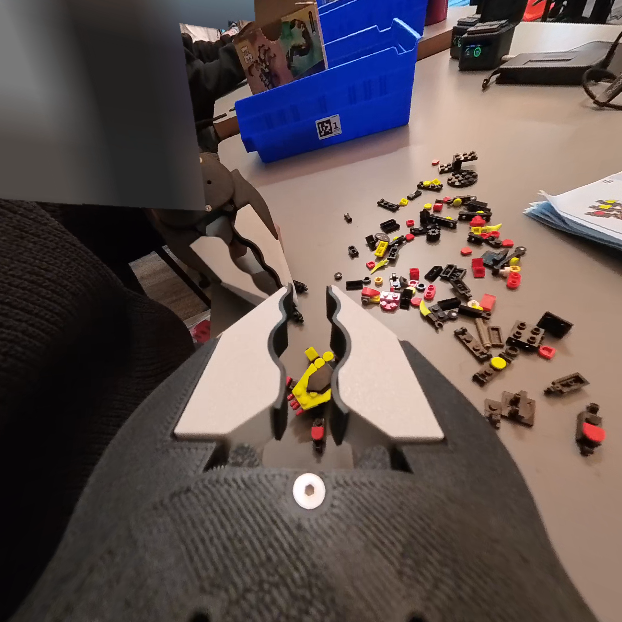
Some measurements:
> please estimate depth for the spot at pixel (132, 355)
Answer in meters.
Around 0.227 meters.
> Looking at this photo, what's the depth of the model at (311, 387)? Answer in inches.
Around 7.1 inches.
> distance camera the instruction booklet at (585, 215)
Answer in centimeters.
Around 21.5 centimeters.
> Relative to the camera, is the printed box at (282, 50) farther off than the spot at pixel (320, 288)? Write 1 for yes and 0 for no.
1
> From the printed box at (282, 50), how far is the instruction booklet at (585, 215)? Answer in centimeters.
Around 49.6 centimeters.
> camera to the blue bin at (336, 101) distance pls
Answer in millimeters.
Around 410 millimeters.
